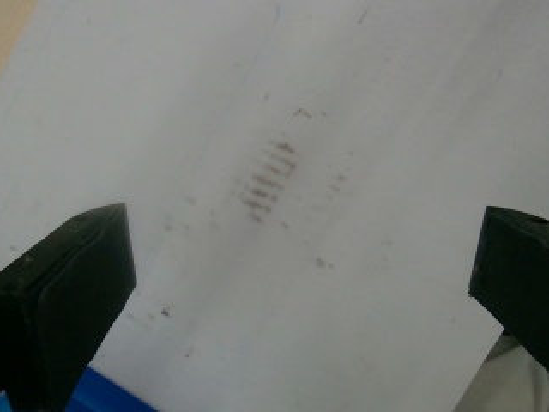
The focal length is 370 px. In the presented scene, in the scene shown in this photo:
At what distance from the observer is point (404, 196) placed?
319mm

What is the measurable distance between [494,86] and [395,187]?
0.118m

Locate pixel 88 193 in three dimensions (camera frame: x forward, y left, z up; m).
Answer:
(0.328, 0.168, 0.012)

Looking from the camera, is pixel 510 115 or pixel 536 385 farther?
pixel 536 385

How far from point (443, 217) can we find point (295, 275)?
0.441ft

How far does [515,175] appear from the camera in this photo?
0.316 metres

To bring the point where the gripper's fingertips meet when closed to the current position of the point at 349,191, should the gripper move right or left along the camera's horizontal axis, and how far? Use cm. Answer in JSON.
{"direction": "right", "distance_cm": 5.6}

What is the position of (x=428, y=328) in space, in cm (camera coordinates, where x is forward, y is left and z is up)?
(31.9, -13.0, -10.5)

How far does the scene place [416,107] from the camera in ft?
1.043

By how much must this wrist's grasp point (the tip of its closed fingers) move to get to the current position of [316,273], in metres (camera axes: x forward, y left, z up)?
(0.209, -0.029, -0.052)

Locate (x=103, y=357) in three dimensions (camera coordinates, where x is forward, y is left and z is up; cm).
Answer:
(32.9, 15.4, -13.7)

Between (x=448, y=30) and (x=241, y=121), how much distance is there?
0.629 ft

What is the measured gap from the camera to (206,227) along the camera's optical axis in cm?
32.5

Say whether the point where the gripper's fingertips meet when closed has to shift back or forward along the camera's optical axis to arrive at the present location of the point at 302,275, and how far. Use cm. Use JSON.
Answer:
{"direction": "forward", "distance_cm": 20.9}

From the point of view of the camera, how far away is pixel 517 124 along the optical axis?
0.316m

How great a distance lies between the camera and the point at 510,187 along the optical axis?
316 millimetres

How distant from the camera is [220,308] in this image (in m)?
0.325

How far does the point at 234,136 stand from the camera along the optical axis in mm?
323

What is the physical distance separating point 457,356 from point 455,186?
14.4cm

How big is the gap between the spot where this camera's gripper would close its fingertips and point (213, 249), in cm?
22.3

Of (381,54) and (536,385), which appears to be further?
(536,385)

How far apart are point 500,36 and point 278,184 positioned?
0.223 m

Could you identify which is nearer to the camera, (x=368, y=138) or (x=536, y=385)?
(x=368, y=138)

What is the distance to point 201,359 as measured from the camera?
1.069ft

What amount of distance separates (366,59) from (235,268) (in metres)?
0.212
